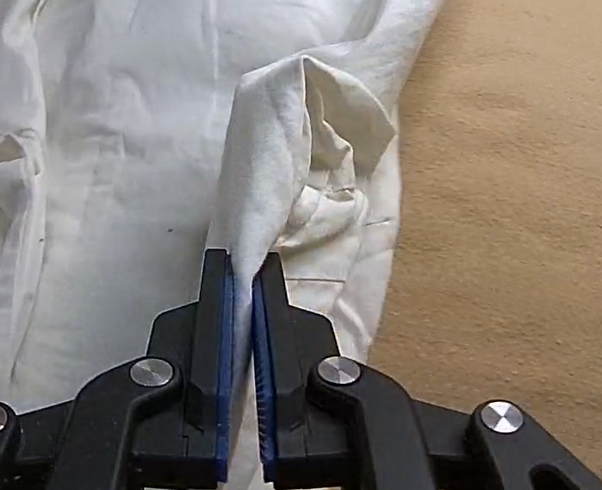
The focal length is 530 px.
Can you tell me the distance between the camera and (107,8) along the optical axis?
244 millimetres

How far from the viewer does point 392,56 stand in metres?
0.158

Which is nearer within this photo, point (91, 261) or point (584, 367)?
point (584, 367)

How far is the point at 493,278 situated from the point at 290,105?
115 millimetres

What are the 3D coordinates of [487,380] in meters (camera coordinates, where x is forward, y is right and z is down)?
(0.185, 0.069, 0.052)

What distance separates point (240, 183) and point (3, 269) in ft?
0.458

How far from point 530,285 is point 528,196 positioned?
37 mm

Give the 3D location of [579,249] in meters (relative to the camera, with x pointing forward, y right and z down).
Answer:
(0.197, 0.114, 0.007)

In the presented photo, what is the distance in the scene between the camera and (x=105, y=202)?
21.4 cm

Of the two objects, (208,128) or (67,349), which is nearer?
(67,349)

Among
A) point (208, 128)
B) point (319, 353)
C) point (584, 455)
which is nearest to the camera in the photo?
point (319, 353)

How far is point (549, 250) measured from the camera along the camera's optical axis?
19.8 centimetres

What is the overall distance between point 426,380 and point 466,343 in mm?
20

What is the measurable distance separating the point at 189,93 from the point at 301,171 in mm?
121

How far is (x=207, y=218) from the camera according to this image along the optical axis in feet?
0.686

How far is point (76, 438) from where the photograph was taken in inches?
2.58

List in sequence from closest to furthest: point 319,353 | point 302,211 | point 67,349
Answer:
point 319,353, point 302,211, point 67,349

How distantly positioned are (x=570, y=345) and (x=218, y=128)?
171 mm

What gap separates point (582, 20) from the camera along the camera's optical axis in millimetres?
230

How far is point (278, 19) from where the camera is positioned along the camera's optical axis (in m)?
0.233

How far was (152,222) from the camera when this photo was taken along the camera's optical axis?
21.0 centimetres

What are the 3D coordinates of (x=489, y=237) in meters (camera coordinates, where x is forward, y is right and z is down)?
(0.202, 0.075, 0.000)
